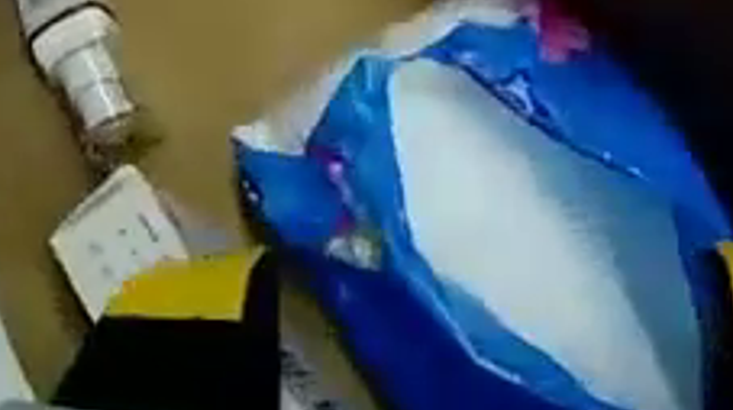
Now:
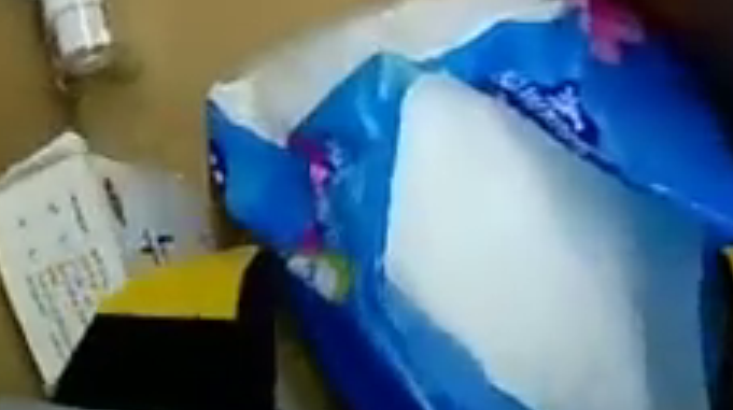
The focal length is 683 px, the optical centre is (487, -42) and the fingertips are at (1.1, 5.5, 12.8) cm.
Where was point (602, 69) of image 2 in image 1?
[555, 70]
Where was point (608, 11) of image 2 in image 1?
[559, 22]
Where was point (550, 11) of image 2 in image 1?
[505, 19]
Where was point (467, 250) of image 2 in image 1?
[469, 214]
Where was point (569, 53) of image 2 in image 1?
[523, 52]
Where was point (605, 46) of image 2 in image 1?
[556, 52]
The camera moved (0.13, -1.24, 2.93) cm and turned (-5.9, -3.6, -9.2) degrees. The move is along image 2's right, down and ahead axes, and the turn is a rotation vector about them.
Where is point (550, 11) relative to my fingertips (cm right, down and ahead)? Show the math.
In image 1: (505, 19)
Lens distortion: small
With the camera's turn undone = (505, 19) rotated by (5.9, 3.6, 9.2) degrees = (543, -46)
Disparity in y = -46 - 11 = -57 px
Pixels from centre = -46 - (-42) = -4 px
Depth = (focal length * move down - pixels from centre * move ahead) / disparity = (683 * (-1.24) - (-4) * 2.93) / (-57) = (-846.92 - (-11.72)) / (-57) = -835.2 / (-57) = 14.7 cm
Right of the camera = (x - centre x) * depth / focal length = (550 - 487) * 14.7 / 683 = 1.4 cm
Down from the camera = (y - centre y) * depth / focal length = (11 - (-42)) * 14.7 / 683 = 1.1 cm
Offset = (right, down, depth) - fingertips = (1.4, 1.1, 14.7) - (1.1, 5.5, 12.8) = (0.3, -4.4, 1.9) cm
Would closing now pinch that exact spot? no
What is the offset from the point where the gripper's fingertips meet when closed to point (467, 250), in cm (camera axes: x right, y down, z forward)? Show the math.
In image 1: (469, 214)
Lens distortion: large, but it has little effect on this depth
With the camera's turn undone = (469, 214) rotated by (5.9, 3.6, 9.2) degrees = (478, 134)
Disparity in y = 134 - 250 = -116 px
Pixels from centre = 134 - (-42) = 176 px
Depth = (focal length * move down - pixels from centre * move ahead) / disparity = (683 * (-1.24) - 176 * 2.93) / (-116) = (-846.92 - 515.68) / (-116) = -1362.6 / (-116) = 11.7 cm
Right of the camera ≈ -0.4 cm
Down from the camera ≈ 5.3 cm
Offset = (right, down, depth) - fingertips = (-0.4, 5.3, 11.7) - (1.1, 5.5, 12.8) = (-1.5, -0.2, -1.1) cm
Would closing now pinch that exact spot? yes
